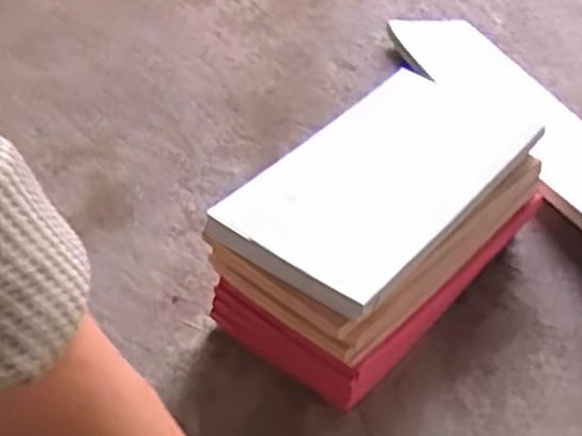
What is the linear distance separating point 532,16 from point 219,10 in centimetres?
47.0

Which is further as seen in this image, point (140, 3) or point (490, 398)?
point (140, 3)

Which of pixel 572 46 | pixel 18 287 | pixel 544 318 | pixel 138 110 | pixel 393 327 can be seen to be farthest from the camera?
pixel 572 46

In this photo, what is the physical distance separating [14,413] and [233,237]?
383 millimetres

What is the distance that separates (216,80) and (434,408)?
22.03 inches

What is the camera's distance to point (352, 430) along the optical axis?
62.0 cm

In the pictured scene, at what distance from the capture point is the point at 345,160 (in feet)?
2.228

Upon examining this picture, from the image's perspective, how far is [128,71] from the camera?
3.400 feet

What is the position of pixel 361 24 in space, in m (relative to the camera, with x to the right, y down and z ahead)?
(0.101, -0.280, 1.128)

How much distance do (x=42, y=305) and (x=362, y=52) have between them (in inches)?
34.56

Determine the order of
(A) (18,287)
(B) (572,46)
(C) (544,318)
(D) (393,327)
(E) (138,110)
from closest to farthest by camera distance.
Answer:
(A) (18,287)
(D) (393,327)
(C) (544,318)
(E) (138,110)
(B) (572,46)

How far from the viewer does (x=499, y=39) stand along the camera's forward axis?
109.9 cm

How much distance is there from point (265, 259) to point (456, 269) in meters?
0.164

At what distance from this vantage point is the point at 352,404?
618 mm

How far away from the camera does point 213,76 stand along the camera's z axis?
3.402ft

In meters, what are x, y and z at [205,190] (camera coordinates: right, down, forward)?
(-0.092, -0.029, 0.841)

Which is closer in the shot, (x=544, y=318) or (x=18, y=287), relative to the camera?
(x=18, y=287)

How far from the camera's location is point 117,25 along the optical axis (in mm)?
1143

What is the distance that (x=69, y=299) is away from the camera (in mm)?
255

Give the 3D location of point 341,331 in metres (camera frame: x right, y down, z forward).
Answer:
(0.038, 0.084, 0.579)

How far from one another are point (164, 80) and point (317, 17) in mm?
267

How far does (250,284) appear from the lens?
0.635 meters

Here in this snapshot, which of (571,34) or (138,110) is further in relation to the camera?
(571,34)
